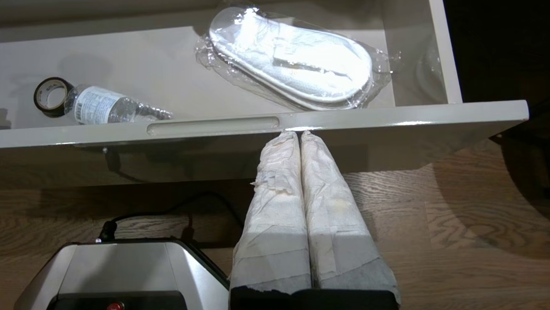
Using depth, how far is the surface at (54, 5) from the surface at (370, 42)? Answer in centimeters. No need to be exact. Answer: 54 centimetres
At what distance from the camera does the surface at (345, 55) appear? Answer in centimeters. No need to be exact. Answer: 47 centimetres
Compare the surface at (54, 5) with the surface at (444, 292): which one is closer to the camera? Answer: The surface at (54, 5)
Which of the surface at (167, 129) and the surface at (222, 66) is at the front, depth-wise? Answer: The surface at (167, 129)
If I'm looking through this camera, how far away is the surface at (370, 42)? Answer in centimeters. No need to be exact. Answer: 52 centimetres
Need depth of the surface at (59, 146) from the camera. Answer in centimeters. No need to be exact. Answer: 29 centimetres
